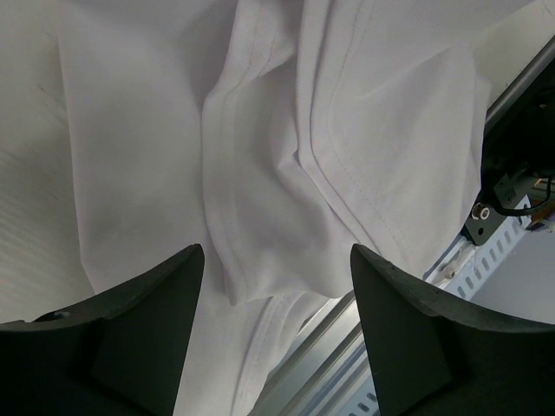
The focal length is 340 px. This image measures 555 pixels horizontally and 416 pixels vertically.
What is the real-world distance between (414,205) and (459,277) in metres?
0.11

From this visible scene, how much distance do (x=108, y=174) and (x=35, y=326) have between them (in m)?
0.11

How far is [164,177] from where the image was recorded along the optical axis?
0.17m

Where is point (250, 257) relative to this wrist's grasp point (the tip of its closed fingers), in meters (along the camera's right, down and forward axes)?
(-0.016, 0.009, 0.053)

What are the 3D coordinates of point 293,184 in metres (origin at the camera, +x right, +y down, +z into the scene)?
(0.008, -0.017, 0.200)

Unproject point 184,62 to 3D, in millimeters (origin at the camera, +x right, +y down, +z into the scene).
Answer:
(-45, -71, 158)

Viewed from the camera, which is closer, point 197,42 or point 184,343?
point 184,343

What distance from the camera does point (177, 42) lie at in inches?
6.10

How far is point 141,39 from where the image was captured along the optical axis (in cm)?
14.9

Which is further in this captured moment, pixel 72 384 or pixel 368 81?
pixel 368 81

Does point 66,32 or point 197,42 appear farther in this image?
point 197,42

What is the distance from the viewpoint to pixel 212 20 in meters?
0.16

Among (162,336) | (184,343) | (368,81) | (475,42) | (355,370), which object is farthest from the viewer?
(355,370)

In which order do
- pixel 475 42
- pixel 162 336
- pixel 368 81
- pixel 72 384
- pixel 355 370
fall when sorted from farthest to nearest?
pixel 355 370
pixel 475 42
pixel 368 81
pixel 162 336
pixel 72 384

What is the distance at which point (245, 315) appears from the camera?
0.702ft

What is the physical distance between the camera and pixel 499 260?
308 millimetres

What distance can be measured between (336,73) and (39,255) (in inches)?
6.85

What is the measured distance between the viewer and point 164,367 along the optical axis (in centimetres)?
10.3

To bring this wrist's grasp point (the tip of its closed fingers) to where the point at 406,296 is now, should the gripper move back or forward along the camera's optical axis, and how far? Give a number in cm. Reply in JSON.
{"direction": "back", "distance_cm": 6.1}

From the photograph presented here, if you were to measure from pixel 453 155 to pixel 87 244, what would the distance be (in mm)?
225

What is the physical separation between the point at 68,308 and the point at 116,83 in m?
0.11

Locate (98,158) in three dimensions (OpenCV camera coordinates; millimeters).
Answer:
(-83, -25, 155)

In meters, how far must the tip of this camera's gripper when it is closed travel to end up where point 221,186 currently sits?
0.06

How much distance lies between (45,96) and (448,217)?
0.788ft

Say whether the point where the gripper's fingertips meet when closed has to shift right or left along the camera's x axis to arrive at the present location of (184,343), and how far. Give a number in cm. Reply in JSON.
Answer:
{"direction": "left", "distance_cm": 3.3}

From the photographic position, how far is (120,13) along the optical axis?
14.3cm

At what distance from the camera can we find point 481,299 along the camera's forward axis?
1.031ft
